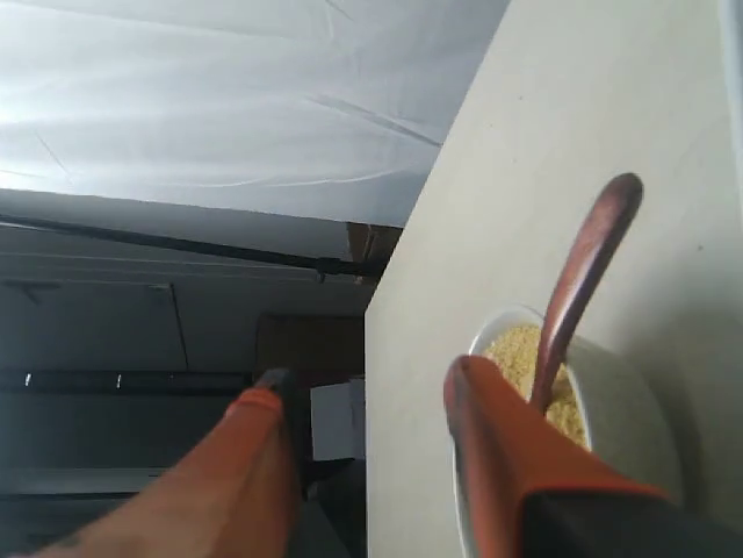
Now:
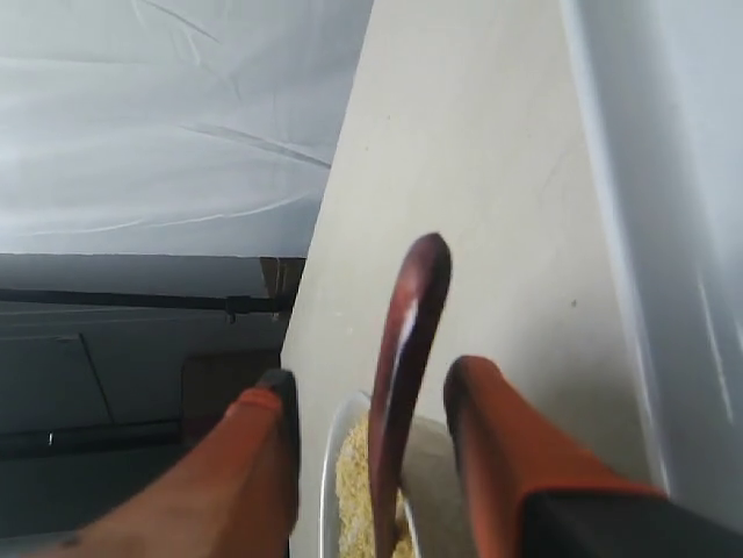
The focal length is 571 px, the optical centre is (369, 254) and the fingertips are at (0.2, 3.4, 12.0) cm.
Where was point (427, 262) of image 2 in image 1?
[624, 193]
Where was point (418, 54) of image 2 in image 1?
[560, 43]
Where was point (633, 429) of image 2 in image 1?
out of view
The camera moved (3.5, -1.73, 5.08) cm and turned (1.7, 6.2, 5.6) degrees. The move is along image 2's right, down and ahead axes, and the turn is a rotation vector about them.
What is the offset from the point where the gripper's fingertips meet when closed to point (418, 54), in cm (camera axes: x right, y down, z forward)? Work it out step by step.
Match in image 1: (560, 43)
Lens distortion: small
With the camera's turn undone = (560, 43) rotated by (-1.7, -6.2, -5.6) degrees = (472, 54)
Shift in x = 472 - 418 = 54 px
Pixels from centre = 472 - 369 = 103 px
Depth = (focal length * move right - pixels from centre * move ahead) / shift = (571 * 3.5 - 103 * 5.08) / 54 = (1998.5 - 523.24) / 54 = 1475.26 / 54 = 27.3 cm
Right of the camera = (x - centre x) * depth / focal length = (418 - 369) * 27.3 / 571 = 2.3 cm
Down from the camera = (y - centre y) * depth / focal length = (54 - 254) * 27.3 / 571 = -9.6 cm
From the fingertips = (right, down, depth) - fingertips = (2.3, -9.6, 27.3) - (0.2, 3.4, 12.0) = (2.1, -13.0, 15.3) cm
Between the fingers? no
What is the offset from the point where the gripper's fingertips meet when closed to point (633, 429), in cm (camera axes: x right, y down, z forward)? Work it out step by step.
Match in image 1: out of view, so can't triangulate
Estimated depth ≈ 13.9 cm
Right of the camera = (x - centre x) * depth / focal length = (633 - 369) * 13.9 / 571 = 6.4 cm
Down from the camera = (y - centre y) * depth / focal length = (429 - 254) * 13.9 / 571 = 4.3 cm
From the fingertips = (right, down, depth) - fingertips = (6.4, 4.3, 13.9) - (0.2, 3.4, 12.0) = (6.2, 0.9, 1.9) cm
Between the fingers? no
